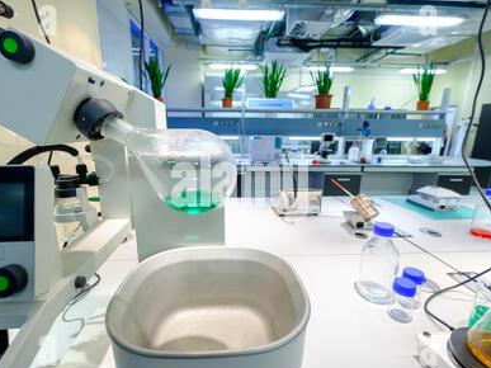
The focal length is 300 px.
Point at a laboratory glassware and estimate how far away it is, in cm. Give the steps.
Pixel: (179, 164)
Opposite edges: (104, 122), (231, 192)
Span in pixels = √((231 − 104)² + (192 − 122)²) = 145 px
Real span ≈ 19.3 cm
Distance from the camera = focal length × real span ÷ span in pixels = 300 × 19.3 ÷ 145 = 39.9 cm
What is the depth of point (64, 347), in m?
0.404
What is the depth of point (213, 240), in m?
0.516
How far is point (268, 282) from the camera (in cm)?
45.7
